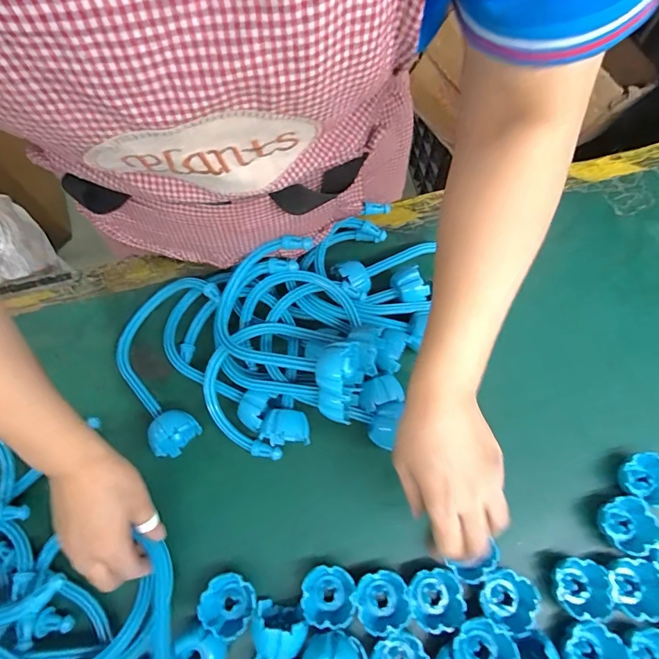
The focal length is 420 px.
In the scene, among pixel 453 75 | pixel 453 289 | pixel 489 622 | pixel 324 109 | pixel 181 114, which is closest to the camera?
pixel 181 114

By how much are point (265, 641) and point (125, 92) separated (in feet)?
1.328

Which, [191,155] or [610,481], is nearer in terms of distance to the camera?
[191,155]

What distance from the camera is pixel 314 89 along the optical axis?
0.200 metres

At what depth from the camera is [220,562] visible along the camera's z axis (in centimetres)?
40.9

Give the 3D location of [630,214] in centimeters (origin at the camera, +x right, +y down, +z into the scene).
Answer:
(40.1, -15.4, 56.3)

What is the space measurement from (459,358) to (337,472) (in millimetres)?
214

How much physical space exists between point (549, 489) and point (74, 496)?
18.77 inches

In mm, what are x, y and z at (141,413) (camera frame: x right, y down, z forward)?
(-222, 98, 498)

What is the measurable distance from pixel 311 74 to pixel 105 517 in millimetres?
345

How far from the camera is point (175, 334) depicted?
1.616 ft

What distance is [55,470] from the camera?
0.332m

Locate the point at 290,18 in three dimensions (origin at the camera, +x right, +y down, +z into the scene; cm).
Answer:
(-1.5, -11.9, 16.2)

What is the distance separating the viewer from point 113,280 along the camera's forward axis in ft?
1.755

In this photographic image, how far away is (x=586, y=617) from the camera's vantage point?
1.221 feet

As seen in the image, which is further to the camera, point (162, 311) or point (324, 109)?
point (162, 311)

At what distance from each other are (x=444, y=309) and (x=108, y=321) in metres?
0.417

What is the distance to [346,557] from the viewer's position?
41.6 centimetres

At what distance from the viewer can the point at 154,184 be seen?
297mm

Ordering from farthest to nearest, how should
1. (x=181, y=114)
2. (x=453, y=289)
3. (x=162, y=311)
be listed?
(x=162, y=311)
(x=453, y=289)
(x=181, y=114)

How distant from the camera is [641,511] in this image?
1.348ft

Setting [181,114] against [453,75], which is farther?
[453,75]

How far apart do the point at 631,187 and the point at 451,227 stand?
1.470ft
